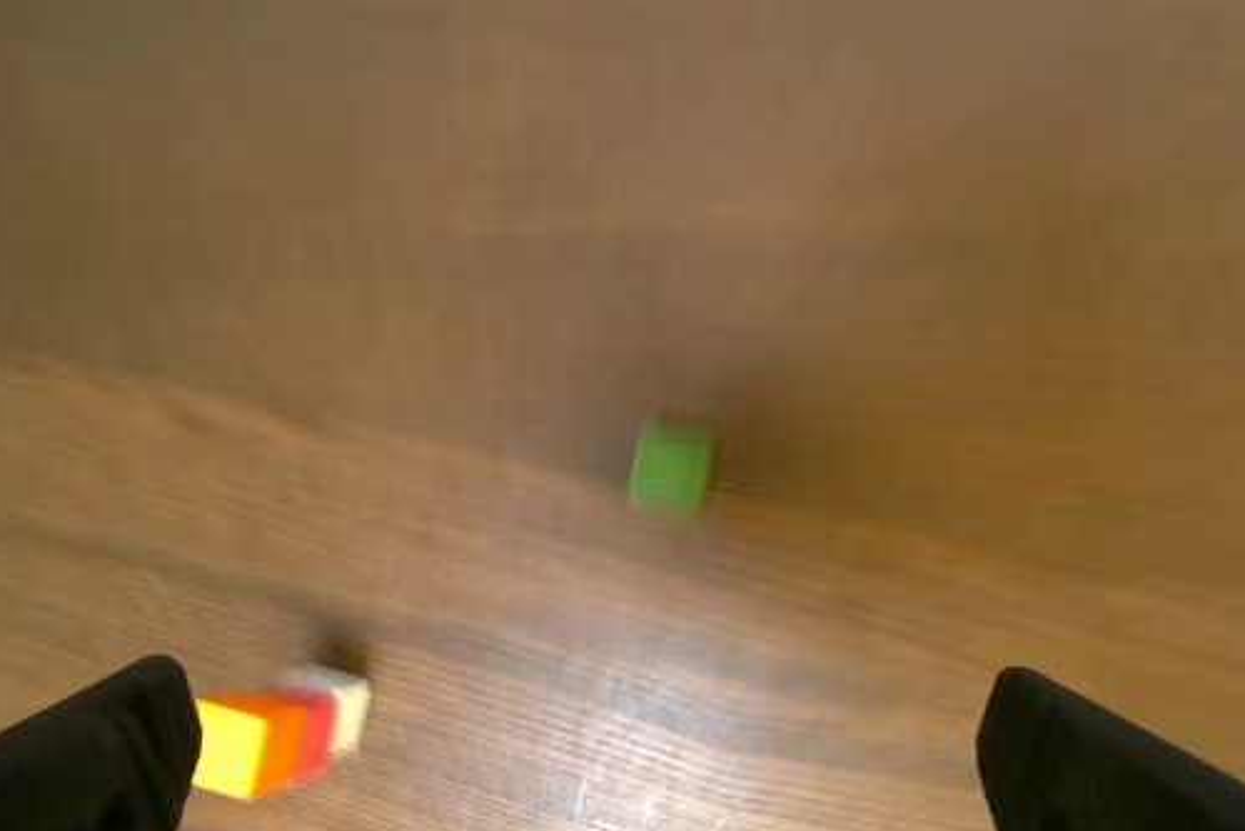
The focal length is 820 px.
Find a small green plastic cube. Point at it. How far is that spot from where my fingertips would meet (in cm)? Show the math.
Where the fingertips would meet: at (585, 709), depth ~ 9.9 cm
Small green plastic cube: at (672, 465), depth ~ 30.1 cm
Forward = object depth - fingertip depth = 30.1 - 9.9 = 20.2 cm
Right of the fingertips ~ 3.3 cm
Down from the fingertips ~ -2.8 cm
Straight-line distance = sqrt(forward**2 + right**2 + down**2) = sqrt(20.2**2 + 3.3**2 + (-2.8)**2) = 20.7 cm
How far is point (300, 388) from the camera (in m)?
0.36
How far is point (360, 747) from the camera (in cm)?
33.1
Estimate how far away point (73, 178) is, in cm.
40.8
